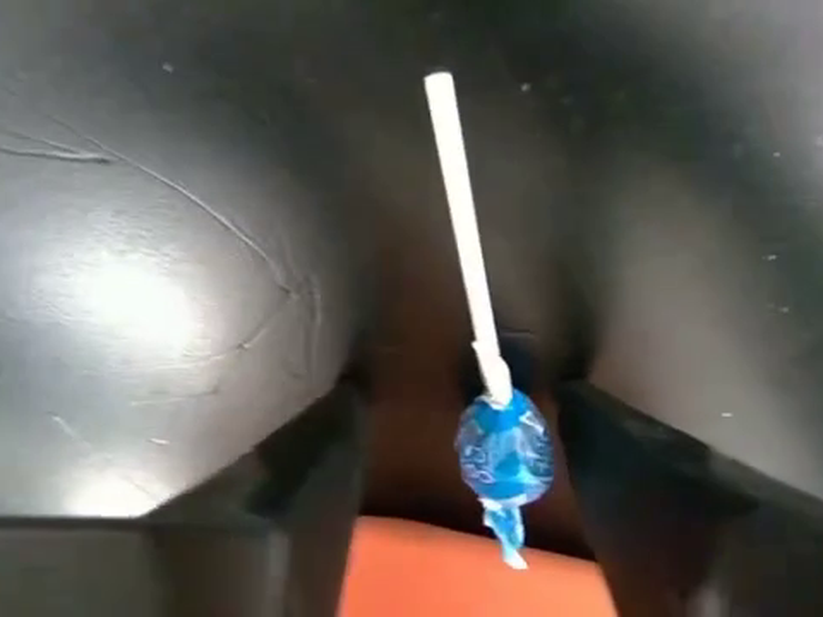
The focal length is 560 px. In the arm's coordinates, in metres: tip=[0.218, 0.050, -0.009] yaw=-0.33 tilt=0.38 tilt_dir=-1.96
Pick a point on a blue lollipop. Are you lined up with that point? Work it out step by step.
Blue lollipop: at (503, 443)
Where the gripper would land: (465, 407)
Error right in the picture ≈ 0.005 m
Error up in the picture ≈ 0.007 m (measured in the arm's xy plane; from this camera angle, the point appears below the landing spot)
Picture right, in the arm's axes = (cos(yaw), sin(yaw)) = (cos(-0.33), sin(-0.33)) = (0.946, -0.324)
Picture up, in the arm's axes = (-sin(yaw), cos(yaw)) = (0.324, 0.946)
Move = error right × picture right + error up × picture up = 0.005 × (0.946, -0.324) + 0.007 × (0.324, 0.946) = (0.007, 0.005) m
New position = tip + move = (0.218, 0.050) + (0.007, 0.005) = (0.225, 0.055) m
Distance to move = √(0.007² + 0.005²) = 0.009 m
Lined up (within 0.02 m)? 0.009 < 0.02, so yes
